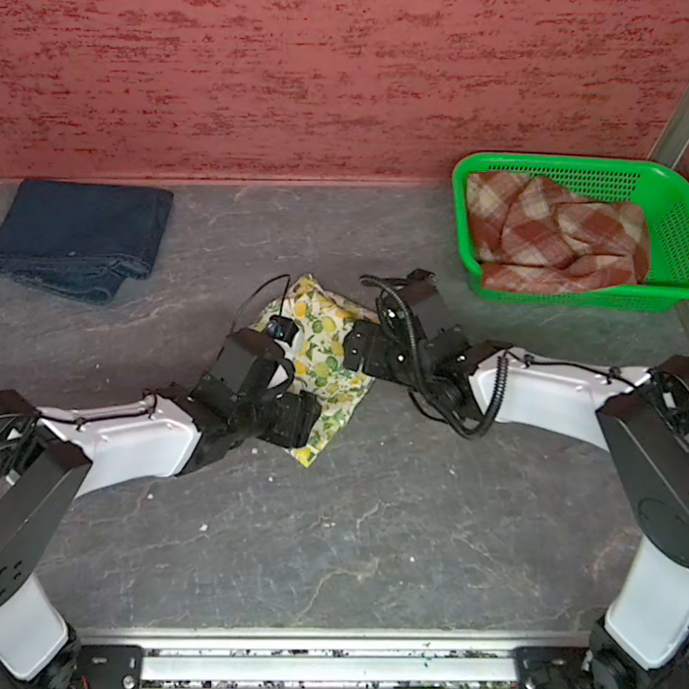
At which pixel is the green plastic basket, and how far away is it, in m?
(684, 257), 1.086 m
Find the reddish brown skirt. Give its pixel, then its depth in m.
(528, 235), 1.112 m
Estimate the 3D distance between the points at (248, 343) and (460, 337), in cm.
23.5
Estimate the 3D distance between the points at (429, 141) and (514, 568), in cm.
67.1
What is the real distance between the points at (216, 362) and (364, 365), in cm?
22.3
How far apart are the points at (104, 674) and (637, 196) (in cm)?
103.7
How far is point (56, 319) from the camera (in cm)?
106.0
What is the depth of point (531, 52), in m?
1.068
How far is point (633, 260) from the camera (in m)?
1.064
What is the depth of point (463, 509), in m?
0.882
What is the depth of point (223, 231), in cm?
117.3
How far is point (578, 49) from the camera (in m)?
1.065
